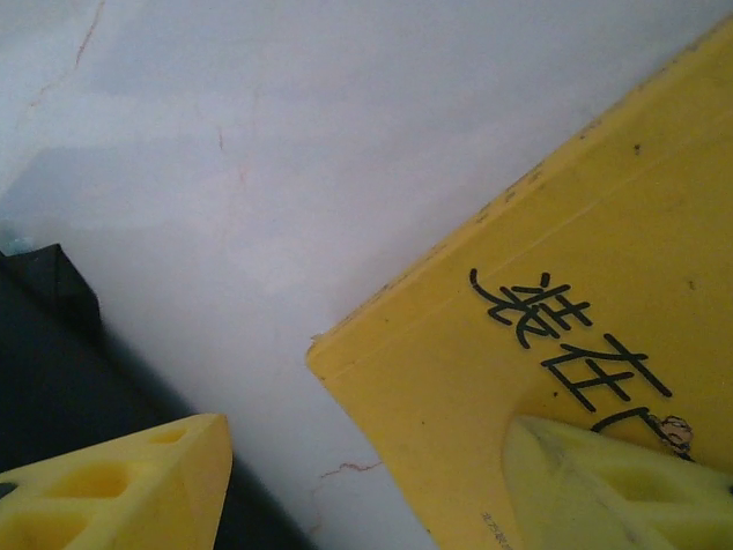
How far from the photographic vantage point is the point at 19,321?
0.634ft

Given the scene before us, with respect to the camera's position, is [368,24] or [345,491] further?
[345,491]

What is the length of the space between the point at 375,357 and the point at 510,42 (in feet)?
0.228

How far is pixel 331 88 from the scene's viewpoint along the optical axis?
0.106 metres

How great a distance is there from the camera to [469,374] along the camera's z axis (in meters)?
0.093

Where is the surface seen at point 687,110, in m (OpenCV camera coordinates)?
(0.045, -0.023, 0.063)

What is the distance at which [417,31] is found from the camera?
91mm

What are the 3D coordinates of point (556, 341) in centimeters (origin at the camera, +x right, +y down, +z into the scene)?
(3.4, 1.2, 8.1)

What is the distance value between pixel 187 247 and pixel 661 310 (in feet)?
0.451

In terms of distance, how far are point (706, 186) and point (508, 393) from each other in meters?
0.048

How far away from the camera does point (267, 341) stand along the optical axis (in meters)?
0.144

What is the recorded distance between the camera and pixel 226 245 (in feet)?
0.470

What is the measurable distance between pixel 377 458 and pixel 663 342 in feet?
0.277

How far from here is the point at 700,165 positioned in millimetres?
64

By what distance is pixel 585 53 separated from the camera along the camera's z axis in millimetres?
76

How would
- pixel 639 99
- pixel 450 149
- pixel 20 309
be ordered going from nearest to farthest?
pixel 639 99 < pixel 450 149 < pixel 20 309

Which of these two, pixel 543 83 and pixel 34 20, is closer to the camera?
pixel 543 83

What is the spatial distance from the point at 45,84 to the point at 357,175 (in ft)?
0.520

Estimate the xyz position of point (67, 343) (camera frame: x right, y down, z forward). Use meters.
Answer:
(-0.128, 0.030, 0.193)

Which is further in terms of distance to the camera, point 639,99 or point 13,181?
point 13,181

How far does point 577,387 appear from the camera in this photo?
82 millimetres

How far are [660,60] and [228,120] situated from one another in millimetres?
103

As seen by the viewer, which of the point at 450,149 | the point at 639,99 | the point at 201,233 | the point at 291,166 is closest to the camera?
the point at 639,99
